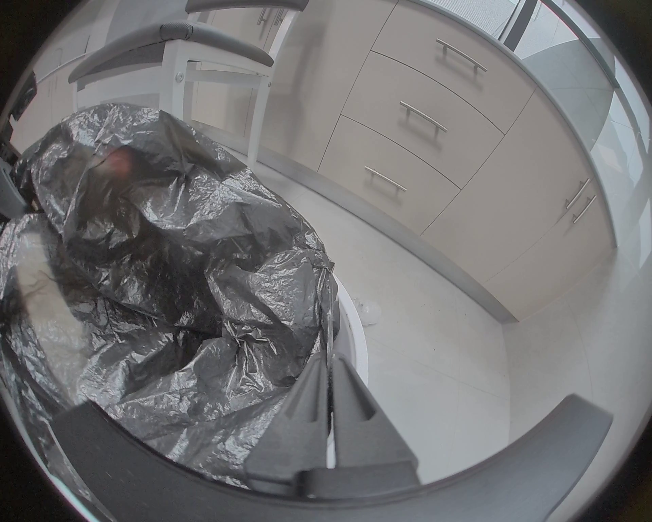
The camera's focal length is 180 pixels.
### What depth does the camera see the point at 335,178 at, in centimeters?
That's 61.0 cm.

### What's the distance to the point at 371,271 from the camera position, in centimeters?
Roughly 56.6 cm from the viewpoint.

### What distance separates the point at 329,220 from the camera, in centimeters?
64.9 cm, roughly.

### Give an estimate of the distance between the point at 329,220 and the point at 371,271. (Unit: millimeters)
That's roughly 243 mm.

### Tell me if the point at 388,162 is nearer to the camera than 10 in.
No

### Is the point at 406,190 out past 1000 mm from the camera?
No

